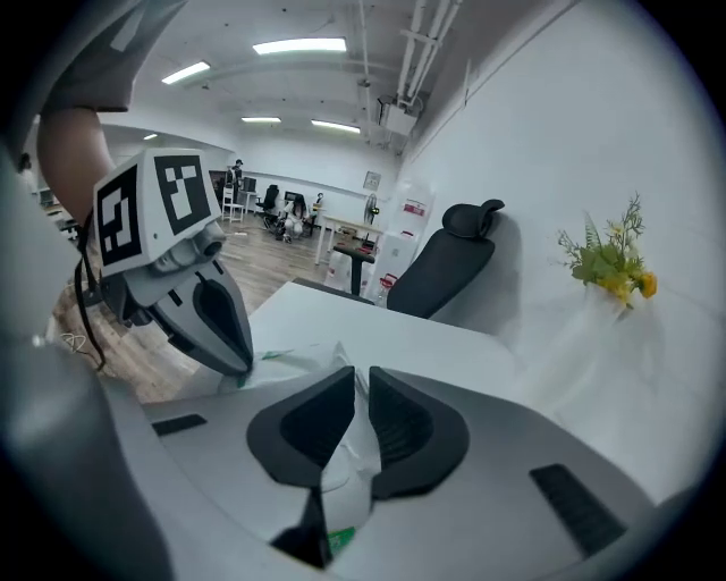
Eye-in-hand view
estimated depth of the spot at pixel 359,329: 31.2 cm.
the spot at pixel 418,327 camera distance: 37.7 cm.
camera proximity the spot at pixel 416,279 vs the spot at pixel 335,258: The spot at pixel 416,279.
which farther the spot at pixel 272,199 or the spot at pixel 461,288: The spot at pixel 272,199.
